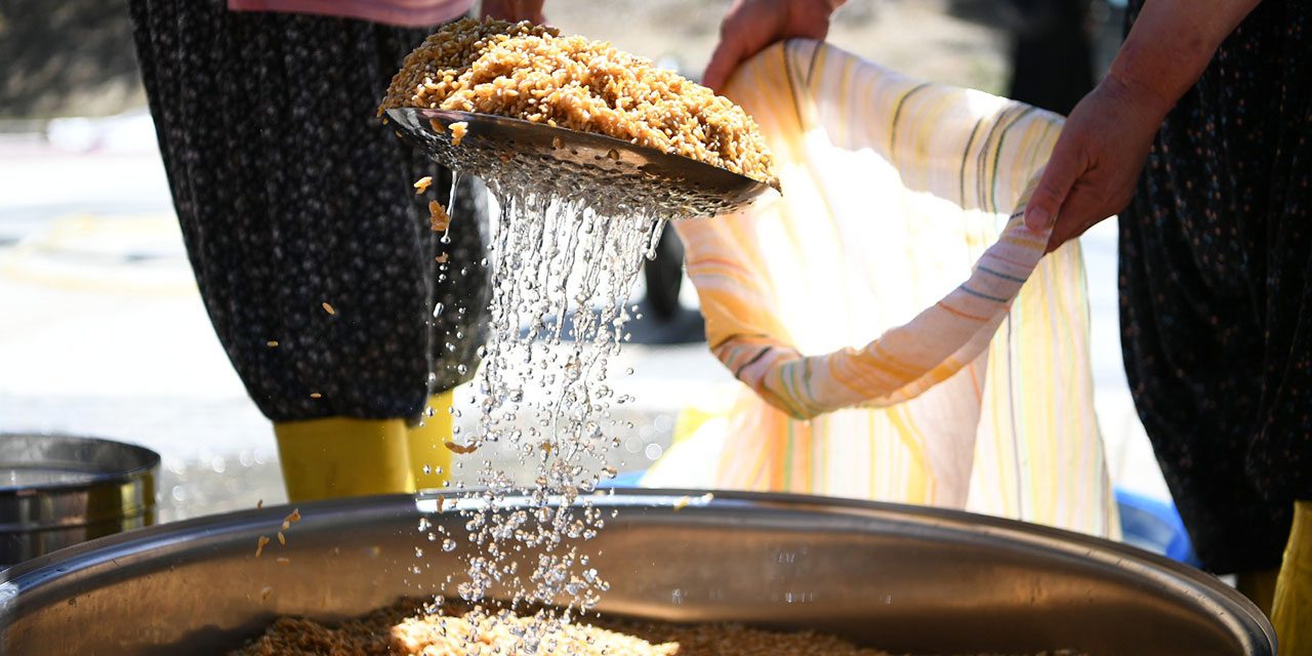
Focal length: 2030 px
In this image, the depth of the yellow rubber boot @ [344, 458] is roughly 2.09 m.
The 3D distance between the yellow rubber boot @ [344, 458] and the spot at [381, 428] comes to 0.05 m.
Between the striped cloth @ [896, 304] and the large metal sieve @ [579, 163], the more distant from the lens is the striped cloth.
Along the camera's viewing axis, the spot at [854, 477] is 2.19 m out.
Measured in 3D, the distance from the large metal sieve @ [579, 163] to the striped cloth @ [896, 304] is 0.58 m.
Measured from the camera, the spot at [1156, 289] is 2.06 m away.
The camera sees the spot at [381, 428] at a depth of 2.09 m.
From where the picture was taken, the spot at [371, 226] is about 2.04 m away.
